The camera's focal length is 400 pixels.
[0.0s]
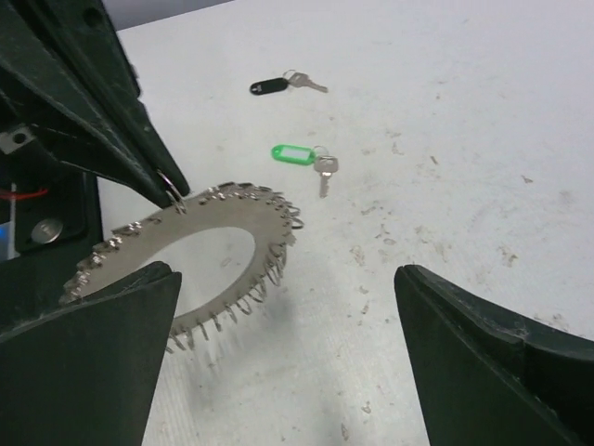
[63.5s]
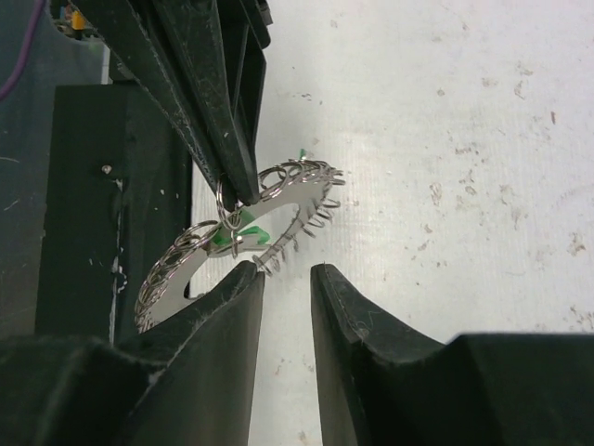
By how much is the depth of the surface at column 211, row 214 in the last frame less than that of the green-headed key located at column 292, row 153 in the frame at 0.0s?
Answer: 0.067 m
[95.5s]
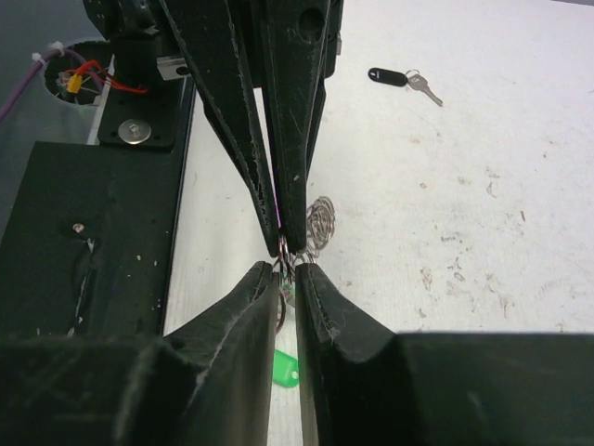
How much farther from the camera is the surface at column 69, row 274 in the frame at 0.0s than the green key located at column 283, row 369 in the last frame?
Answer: 0.064 m
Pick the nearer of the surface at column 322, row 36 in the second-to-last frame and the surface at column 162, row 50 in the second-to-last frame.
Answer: The surface at column 162, row 50 in the second-to-last frame
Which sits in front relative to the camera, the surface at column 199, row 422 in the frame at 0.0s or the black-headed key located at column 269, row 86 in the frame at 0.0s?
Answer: The surface at column 199, row 422 in the frame at 0.0s
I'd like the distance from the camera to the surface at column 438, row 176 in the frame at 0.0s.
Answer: Approximately 0.413 m
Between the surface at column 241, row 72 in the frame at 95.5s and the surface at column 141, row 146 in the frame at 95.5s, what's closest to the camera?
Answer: The surface at column 241, row 72 in the frame at 95.5s
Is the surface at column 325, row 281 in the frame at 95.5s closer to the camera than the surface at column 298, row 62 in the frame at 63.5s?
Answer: Yes
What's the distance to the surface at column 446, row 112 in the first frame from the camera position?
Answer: Approximately 0.459 m
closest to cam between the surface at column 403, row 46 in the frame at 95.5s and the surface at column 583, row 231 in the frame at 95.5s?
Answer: The surface at column 583, row 231 in the frame at 95.5s
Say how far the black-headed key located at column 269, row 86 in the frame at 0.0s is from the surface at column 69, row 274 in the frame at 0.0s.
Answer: Approximately 0.307 m
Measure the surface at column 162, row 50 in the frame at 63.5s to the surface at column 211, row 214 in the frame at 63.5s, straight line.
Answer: Approximately 0.234 m
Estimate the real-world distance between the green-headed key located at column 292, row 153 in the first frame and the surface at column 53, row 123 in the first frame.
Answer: Approximately 0.279 m
